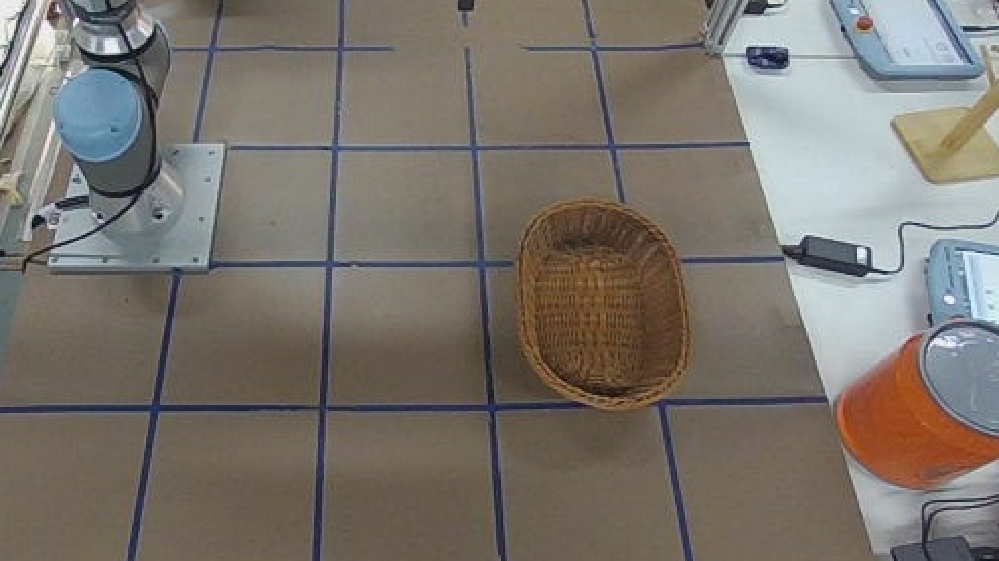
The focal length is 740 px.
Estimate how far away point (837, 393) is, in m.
1.131
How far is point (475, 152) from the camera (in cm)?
129.5
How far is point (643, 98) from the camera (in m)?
1.355
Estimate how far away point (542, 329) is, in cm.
110.5
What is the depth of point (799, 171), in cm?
136.8
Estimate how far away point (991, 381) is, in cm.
93.3
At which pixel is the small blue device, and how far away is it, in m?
(762, 55), 1.496 m
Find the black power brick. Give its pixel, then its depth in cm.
(811, 250), 126.6 cm
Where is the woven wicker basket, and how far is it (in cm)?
(602, 284), 114.1 cm
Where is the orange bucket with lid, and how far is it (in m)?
(949, 402), 0.919 m
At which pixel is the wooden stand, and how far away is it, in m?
(949, 144), 1.370 m
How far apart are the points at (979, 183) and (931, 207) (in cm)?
11.5
